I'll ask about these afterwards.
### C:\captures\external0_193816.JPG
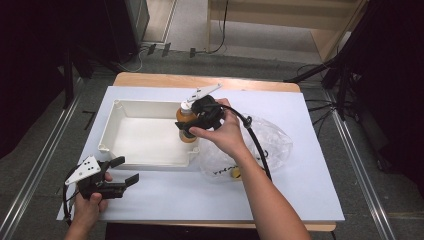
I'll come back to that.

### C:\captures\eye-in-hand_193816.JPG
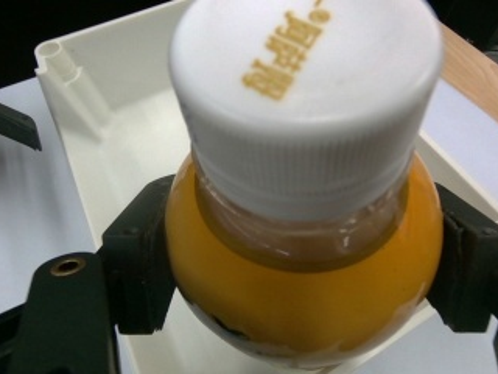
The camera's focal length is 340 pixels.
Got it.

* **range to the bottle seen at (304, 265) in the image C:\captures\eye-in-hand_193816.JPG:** 6.2 cm
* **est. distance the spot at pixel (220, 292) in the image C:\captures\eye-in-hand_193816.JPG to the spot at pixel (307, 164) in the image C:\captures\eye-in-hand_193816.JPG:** 3.7 cm
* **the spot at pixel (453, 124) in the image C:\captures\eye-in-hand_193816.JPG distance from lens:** 29.8 cm
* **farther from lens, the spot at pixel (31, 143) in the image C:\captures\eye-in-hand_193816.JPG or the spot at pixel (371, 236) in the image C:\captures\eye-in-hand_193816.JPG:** The spot at pixel (31, 143) in the image C:\captures\eye-in-hand_193816.JPG
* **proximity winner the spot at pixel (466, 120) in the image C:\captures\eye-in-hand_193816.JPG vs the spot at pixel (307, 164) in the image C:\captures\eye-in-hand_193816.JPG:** The spot at pixel (307, 164) in the image C:\captures\eye-in-hand_193816.JPG
